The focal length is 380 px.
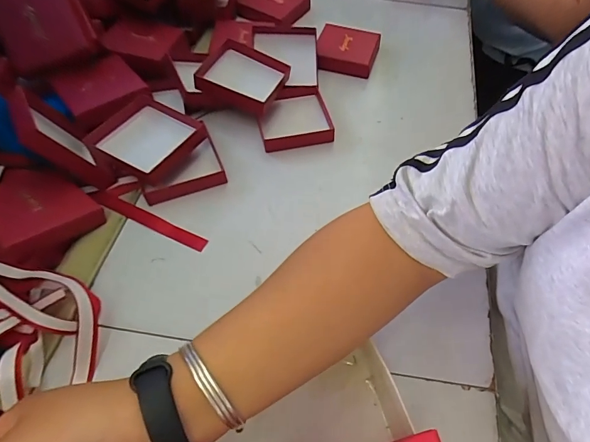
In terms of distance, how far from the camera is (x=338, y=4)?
2.502 feet

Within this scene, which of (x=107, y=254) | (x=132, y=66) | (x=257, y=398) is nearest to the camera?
(x=257, y=398)

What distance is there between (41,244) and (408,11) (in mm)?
693

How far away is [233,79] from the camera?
1.901ft

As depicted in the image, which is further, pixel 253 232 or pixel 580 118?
pixel 253 232

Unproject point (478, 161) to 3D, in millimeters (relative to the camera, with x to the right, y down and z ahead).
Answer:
(116, -37, 232)

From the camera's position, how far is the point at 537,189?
0.674ft

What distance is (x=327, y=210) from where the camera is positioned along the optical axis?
45.1 centimetres

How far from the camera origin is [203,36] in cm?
65.6

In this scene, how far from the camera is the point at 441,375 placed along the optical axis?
12.84 inches

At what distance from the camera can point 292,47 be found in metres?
0.602

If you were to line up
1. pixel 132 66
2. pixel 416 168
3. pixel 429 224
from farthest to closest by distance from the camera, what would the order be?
pixel 132 66 → pixel 416 168 → pixel 429 224

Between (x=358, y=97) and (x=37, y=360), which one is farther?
(x=358, y=97)

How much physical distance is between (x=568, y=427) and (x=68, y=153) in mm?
501

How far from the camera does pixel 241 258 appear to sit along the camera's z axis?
41.1cm

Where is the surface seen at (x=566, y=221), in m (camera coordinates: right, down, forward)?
(0.159, 0.000, 0.207)

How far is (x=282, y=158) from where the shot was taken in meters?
0.493

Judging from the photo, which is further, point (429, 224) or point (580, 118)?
point (429, 224)

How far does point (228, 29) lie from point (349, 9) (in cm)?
28.0

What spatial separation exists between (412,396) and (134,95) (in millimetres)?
454

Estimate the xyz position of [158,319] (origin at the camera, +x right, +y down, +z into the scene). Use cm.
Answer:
(-12.6, 9.4, 37.4)

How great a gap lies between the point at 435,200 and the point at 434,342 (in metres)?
0.166

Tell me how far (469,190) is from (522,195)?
0.104 feet
